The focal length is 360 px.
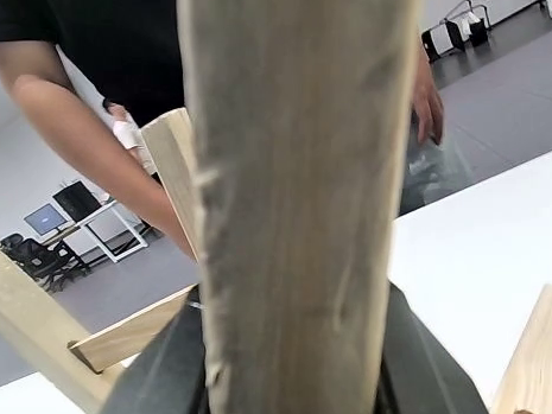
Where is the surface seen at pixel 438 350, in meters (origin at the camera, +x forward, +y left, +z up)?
(0.062, -0.030, -0.026)

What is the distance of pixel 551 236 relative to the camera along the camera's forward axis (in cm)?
28.5

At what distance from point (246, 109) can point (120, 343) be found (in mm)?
195

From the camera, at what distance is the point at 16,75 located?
54.3 cm

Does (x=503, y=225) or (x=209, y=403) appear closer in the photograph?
(x=209, y=403)

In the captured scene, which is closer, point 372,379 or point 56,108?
point 372,379

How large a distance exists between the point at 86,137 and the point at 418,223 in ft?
1.54

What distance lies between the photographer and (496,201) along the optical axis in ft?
1.21

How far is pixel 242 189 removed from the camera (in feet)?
0.17

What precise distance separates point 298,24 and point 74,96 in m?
0.61

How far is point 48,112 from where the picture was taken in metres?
0.54

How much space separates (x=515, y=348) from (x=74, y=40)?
2.141 feet

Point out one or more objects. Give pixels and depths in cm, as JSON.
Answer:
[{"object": "held leg", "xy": [297, 180], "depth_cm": 5.0}]

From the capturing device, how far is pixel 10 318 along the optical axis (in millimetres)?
196

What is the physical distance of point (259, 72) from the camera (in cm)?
4.8

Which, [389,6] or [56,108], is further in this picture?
[56,108]

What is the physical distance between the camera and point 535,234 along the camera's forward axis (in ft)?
0.97

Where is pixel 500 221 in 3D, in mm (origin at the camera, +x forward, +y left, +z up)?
(338, -218, -14)
